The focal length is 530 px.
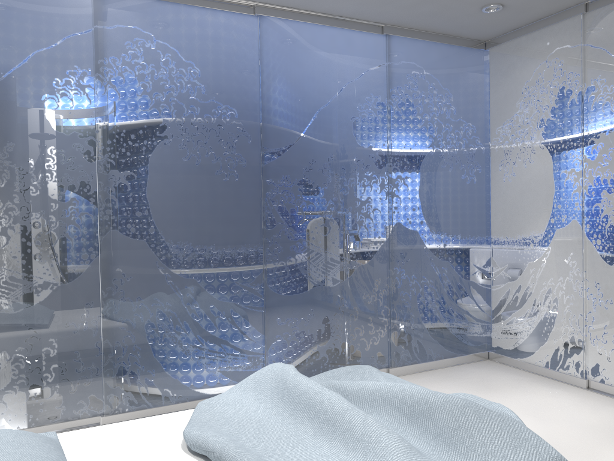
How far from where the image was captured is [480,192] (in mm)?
4575

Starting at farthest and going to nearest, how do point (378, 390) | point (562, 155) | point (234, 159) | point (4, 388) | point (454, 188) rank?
point (454, 188) → point (562, 155) → point (234, 159) → point (4, 388) → point (378, 390)

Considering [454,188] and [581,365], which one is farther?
[454,188]

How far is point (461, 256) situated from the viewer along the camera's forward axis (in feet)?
14.7

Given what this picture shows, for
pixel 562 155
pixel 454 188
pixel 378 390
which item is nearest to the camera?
pixel 378 390

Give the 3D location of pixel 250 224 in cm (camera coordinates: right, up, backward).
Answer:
(-39, 4, -369)

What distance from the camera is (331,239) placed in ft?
13.0

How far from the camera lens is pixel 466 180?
4505mm

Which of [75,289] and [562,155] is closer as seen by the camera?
[75,289]

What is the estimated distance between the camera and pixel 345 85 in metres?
3.99

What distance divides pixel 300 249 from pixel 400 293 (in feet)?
3.09

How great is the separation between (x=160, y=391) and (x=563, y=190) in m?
3.18

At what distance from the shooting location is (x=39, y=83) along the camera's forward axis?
3116 mm

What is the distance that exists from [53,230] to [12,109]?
2.38 ft

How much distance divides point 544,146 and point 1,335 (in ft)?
12.9

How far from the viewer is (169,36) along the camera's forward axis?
3426 millimetres

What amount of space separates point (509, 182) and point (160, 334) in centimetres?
298

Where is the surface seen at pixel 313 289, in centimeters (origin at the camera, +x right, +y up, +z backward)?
(5, -43, -389)

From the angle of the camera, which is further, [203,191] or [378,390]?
[203,191]

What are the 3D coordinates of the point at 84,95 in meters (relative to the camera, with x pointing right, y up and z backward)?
(-1.35, 0.82, -3.23)

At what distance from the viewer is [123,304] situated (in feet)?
10.9

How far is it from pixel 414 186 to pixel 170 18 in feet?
7.15

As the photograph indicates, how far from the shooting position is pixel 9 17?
3.04 meters
